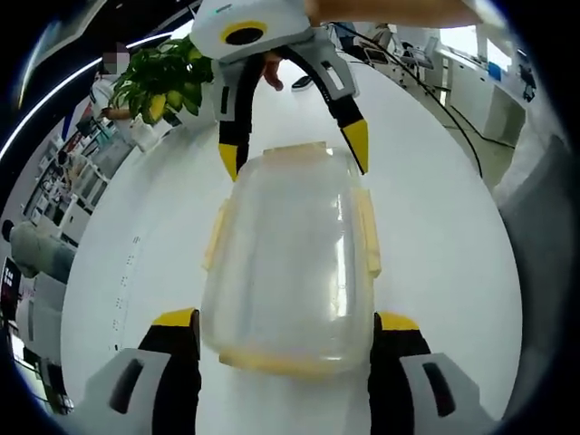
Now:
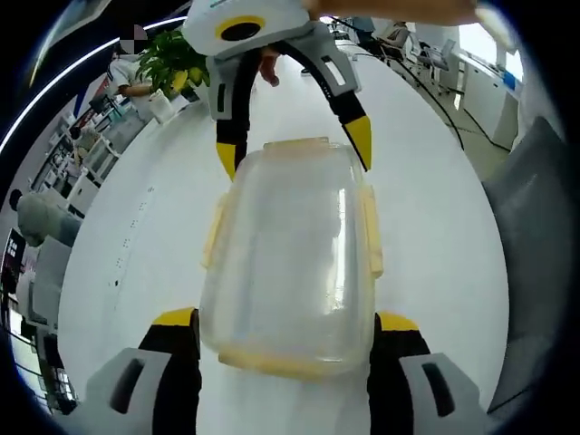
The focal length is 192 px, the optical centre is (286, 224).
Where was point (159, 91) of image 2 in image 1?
[139, 116]
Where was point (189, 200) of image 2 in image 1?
[183, 258]
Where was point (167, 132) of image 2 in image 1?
[152, 160]
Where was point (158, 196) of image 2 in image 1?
[147, 247]
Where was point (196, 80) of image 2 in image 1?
[175, 104]
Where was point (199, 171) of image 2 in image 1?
[190, 219]
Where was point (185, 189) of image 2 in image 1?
[176, 243]
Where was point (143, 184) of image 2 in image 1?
[131, 228]
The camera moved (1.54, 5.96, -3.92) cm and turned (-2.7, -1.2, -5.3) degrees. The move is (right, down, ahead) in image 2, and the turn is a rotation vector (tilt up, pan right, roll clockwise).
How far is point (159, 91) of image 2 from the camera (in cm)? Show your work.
Same point in image 1: (139, 116)
Lens distortion: too large to triangulate
Depth: about 48.2 cm
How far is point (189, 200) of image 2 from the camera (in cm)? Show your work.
Same point in image 1: (183, 258)
Lens distortion: too large to triangulate
Depth: about 27.4 cm
